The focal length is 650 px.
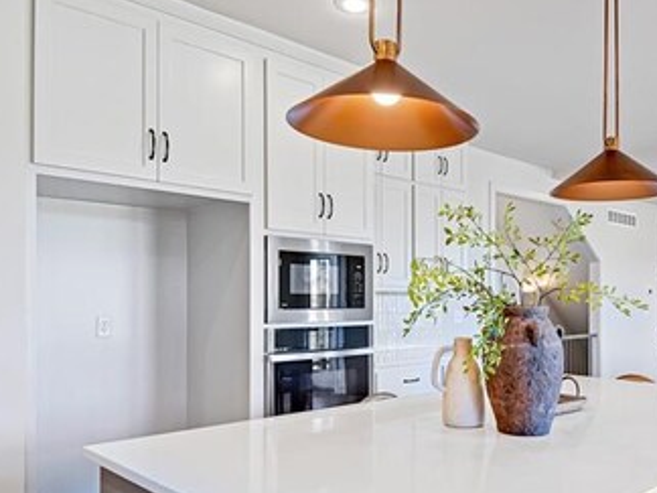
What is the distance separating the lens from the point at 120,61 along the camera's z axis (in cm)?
301

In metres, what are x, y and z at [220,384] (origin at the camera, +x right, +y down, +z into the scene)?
(-0.56, 0.74, 3.53)

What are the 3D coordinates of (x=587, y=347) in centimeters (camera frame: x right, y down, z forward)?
(271, 106, 639)

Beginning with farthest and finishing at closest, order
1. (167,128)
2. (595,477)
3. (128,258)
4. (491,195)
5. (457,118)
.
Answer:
(491,195), (128,258), (167,128), (457,118), (595,477)

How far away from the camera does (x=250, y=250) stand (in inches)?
132

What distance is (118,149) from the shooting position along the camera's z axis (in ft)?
9.71

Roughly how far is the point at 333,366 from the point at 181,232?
1155 millimetres

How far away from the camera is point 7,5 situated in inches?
109

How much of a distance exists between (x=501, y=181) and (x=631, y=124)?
1.27 m

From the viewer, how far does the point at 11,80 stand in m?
2.75

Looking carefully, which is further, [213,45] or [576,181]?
[213,45]

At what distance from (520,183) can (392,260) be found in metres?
2.17

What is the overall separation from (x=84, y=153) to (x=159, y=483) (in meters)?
1.84

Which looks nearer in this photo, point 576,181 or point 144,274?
point 576,181

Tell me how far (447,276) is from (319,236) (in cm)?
193

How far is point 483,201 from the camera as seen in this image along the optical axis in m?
5.42

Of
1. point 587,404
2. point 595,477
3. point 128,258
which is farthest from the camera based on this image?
point 128,258

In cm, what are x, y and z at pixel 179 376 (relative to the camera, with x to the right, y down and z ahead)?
(-84, 76, 387)

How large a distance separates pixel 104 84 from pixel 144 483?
201 cm

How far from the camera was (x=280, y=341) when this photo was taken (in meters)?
3.38

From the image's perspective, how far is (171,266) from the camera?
12.8 feet

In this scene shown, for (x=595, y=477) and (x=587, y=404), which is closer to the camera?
(x=595, y=477)

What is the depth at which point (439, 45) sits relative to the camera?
3434mm
